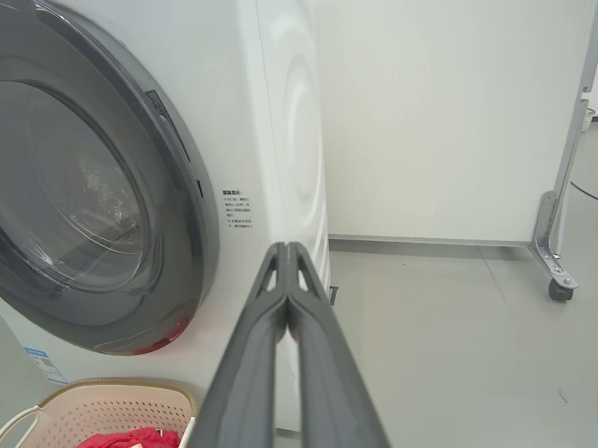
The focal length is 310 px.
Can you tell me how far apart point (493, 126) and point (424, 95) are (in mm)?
180

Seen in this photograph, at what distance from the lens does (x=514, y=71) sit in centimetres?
72.9

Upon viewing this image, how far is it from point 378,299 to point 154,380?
0.563 m

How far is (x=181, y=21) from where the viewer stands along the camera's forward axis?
26.1 cm

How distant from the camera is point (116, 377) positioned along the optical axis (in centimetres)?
45.0

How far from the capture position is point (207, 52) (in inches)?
10.54

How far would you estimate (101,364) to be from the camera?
0.490 metres

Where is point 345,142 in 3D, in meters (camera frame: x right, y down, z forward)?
(0.125, -0.222, 0.867)

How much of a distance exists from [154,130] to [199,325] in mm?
261

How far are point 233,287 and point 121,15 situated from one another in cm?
28.9

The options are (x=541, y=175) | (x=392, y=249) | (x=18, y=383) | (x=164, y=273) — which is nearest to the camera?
(x=164, y=273)

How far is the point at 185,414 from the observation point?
1.433 ft

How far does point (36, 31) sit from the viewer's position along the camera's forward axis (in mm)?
236

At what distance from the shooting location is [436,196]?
34.13 inches

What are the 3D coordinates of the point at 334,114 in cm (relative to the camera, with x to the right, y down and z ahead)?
(9.3, -29.2, 84.4)

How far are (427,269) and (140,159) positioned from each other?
0.835m

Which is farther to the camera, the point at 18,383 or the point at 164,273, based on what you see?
the point at 18,383

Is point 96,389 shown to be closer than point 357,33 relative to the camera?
Yes

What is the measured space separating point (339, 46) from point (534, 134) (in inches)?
20.04

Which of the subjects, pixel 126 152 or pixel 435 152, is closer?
pixel 126 152

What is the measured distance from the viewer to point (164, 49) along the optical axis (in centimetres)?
27.1

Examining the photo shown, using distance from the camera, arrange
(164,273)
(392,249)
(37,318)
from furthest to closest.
(392,249) → (37,318) → (164,273)

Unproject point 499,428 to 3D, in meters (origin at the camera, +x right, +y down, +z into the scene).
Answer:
(0.324, 0.330, 0.478)
